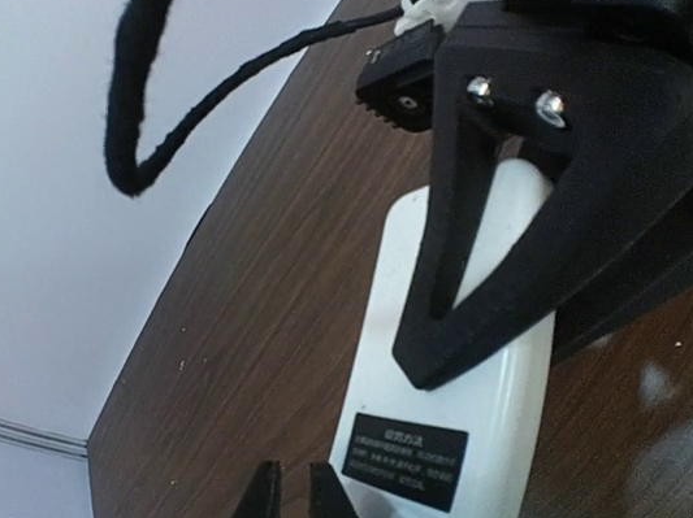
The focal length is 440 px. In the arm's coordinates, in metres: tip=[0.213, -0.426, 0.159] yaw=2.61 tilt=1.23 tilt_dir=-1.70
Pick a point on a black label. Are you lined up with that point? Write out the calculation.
Black label: pixel (407, 460)
Going straight down, the gripper lands at: (523, 483)
Offset right in the image ≈ 0.023 m (measured in the arm's xy plane; from this camera angle, the point appears left of the landing spot)
Offset up in the image ≈ 0.002 m
Image right, in the arm's axes = (cos(yaw), sin(yaw)) = (cos(2.61), sin(2.61)) = (-0.862, 0.507)
Image up, in the arm's axes = (-sin(yaw), cos(yaw)) = (-0.507, -0.862)
Move = offset right · image right + offset up · image up = 0.023 · (-0.862, 0.507) + 0.002 · (-0.507, -0.862) = (-0.021, 0.010) m
Goal = tip + move = (0.213, -0.426) + (-0.021, 0.010) = (0.192, -0.416) m
Length of the move = √((-0.021)² + 0.010²) = 0.023 m
Lined up (within 0.02 m)? 0.023 ≥ 0.02, so no
